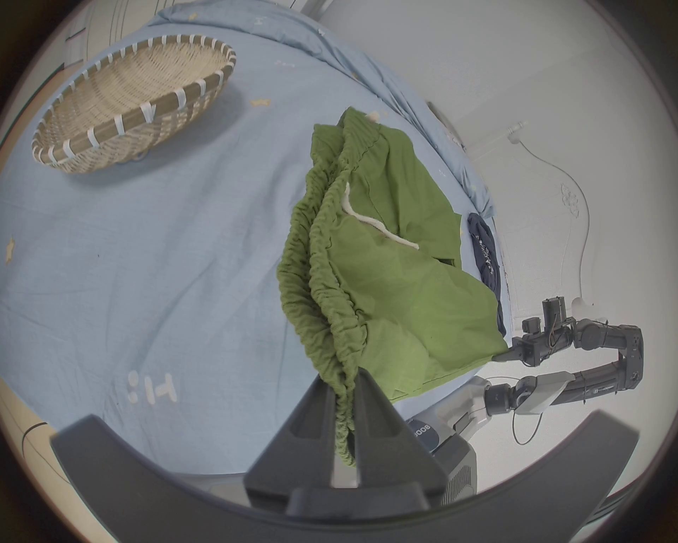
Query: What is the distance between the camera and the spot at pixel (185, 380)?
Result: 11.4 cm.
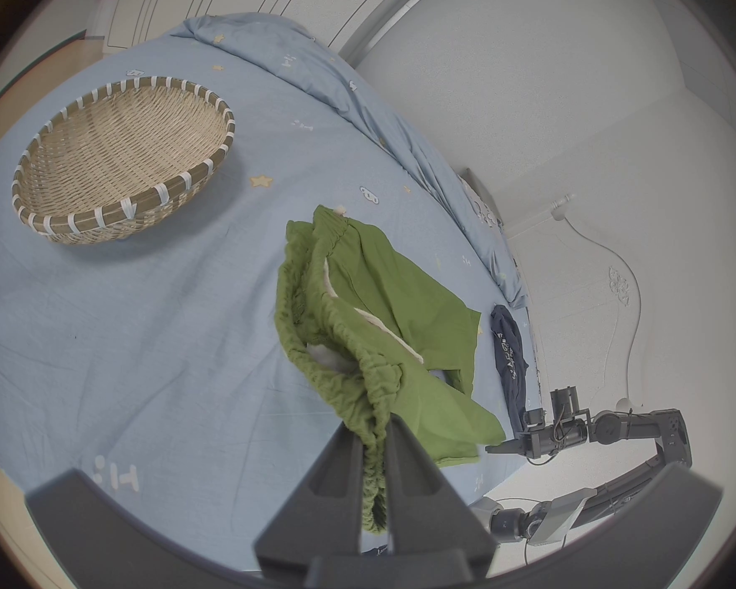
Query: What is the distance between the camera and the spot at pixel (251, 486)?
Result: 15.3 cm.
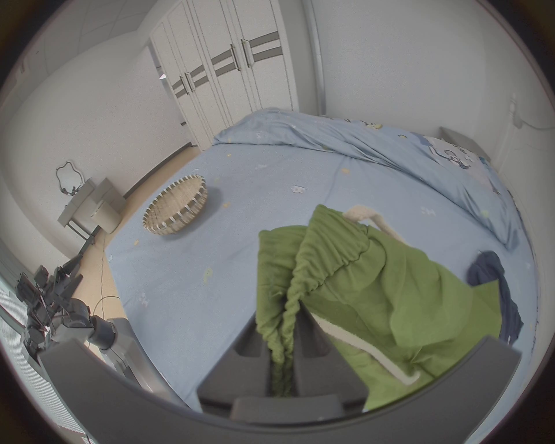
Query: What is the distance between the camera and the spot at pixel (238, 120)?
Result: 126.7 cm.
